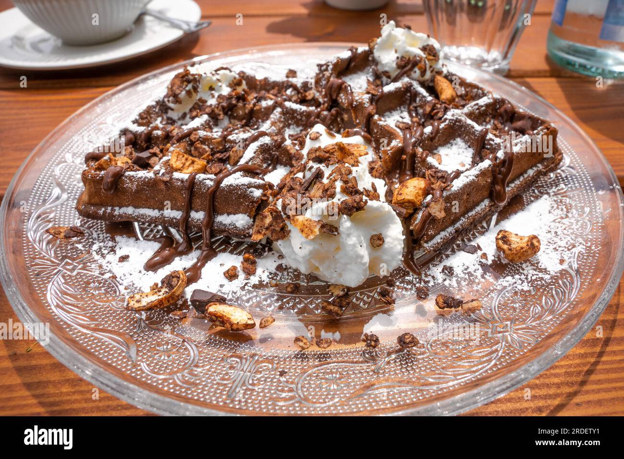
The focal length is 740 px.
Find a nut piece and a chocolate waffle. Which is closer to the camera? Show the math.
Nut piece: at (159, 293), depth ≈ 26.6 cm
Chocolate waffle: at (271, 130), depth ≈ 31.0 cm
Depths: 26.6 < 31.0
Closer to the camera: nut piece
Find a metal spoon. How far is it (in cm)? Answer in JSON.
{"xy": [178, 22], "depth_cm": 42.9}
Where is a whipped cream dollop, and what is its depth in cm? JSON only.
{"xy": [353, 229], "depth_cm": 26.7}
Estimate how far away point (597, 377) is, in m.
0.25
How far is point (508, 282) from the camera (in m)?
0.27
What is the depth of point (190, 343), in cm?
25.3
